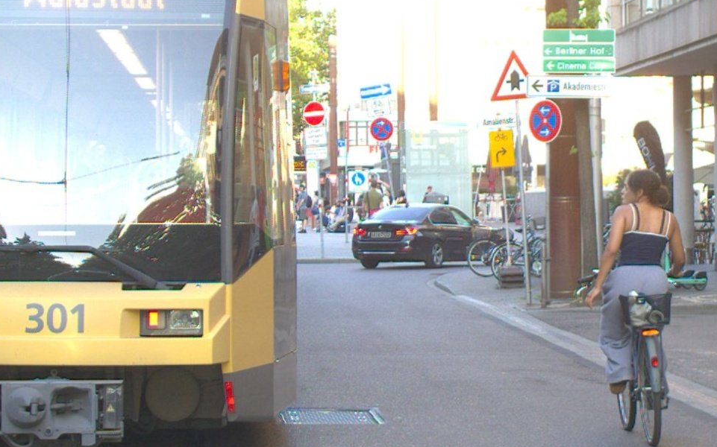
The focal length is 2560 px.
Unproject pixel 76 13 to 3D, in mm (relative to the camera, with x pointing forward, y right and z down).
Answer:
(13692, -1514, -1119)

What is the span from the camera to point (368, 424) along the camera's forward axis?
696 inches

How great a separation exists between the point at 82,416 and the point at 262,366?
117 cm

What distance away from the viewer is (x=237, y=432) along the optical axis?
15459mm

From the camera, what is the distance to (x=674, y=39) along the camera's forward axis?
4647 centimetres

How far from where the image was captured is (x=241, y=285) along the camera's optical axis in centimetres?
1322

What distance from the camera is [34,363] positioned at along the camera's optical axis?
12.9 metres

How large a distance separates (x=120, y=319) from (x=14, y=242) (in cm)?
72

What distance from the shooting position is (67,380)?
534 inches

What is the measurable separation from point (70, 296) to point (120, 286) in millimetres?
272

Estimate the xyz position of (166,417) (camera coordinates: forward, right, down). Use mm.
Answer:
(14601, -1103, 1105)

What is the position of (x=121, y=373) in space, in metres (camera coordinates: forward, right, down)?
(12.94, -1.20, 0.76)

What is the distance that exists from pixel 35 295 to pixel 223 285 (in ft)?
3.28

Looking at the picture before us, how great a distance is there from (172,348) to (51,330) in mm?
674

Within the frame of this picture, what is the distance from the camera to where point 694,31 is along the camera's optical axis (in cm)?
4453

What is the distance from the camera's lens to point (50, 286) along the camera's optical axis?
1317 cm

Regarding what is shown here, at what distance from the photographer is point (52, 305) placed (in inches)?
511
